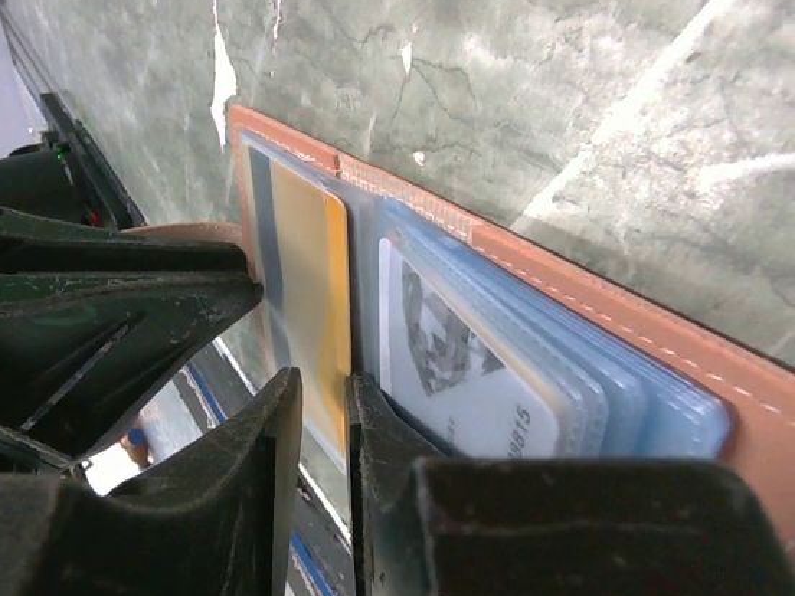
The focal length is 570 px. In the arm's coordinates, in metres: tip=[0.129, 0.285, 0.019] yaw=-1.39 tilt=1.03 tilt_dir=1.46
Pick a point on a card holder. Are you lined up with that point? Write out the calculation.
Card holder: at (755, 389)
Spot straight below the gripper: (359, 362)
Offset right in the image ≈ 0.080 m
Offset up in the image ≈ 0.056 m, ignoring height (the point only appears below the landing spot because of the viewpoint)
Image right, in the arm's axes = (cos(yaw), sin(yaw)) = (cos(-1.39), sin(-1.39)) = (0.180, -0.984)
Image up, in the arm's axes = (-sin(yaw), cos(yaw)) = (0.984, 0.180)
Move = offset right × image right + offset up × image up = 0.080 × (0.180, -0.984) + 0.056 × (0.984, 0.180) = (0.070, -0.069) m
New position = tip + move = (0.129, 0.285) + (0.070, -0.069) = (0.199, 0.216) m
Distance to move = √(0.070² + (-0.069)²) = 0.098 m
Lined up (within 0.02 m)? 0.098 ≥ 0.02, so no
